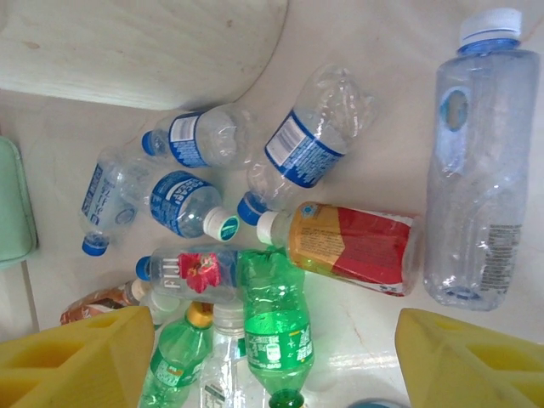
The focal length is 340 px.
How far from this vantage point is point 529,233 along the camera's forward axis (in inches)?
8.82

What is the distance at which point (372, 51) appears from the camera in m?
0.276

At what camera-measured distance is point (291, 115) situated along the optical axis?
10.29 inches

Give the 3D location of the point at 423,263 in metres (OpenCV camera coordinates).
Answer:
(0.119, 0.046, 0.258)

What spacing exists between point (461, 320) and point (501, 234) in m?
0.090

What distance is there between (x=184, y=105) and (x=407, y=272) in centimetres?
25.1

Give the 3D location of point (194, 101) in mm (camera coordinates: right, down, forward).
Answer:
(-74, -99, 323)

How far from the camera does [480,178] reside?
0.660ft

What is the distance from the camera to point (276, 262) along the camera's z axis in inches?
11.46

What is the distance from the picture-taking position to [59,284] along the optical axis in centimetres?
60.8

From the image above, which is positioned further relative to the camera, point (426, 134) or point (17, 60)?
point (426, 134)

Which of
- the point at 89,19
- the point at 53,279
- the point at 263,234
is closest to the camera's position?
the point at 89,19

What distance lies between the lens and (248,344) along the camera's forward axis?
0.292 metres

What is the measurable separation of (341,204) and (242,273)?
0.110 metres

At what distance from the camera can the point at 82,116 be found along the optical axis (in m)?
0.533

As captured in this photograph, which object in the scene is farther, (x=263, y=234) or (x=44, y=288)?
(x=44, y=288)

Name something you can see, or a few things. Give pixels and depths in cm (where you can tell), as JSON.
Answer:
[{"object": "red-labelled bottle", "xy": [357, 248], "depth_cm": 23.4}, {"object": "tall clear bottle", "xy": [476, 170]}, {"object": "green bottle", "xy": [276, 327], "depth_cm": 28.0}]

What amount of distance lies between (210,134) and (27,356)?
254 mm
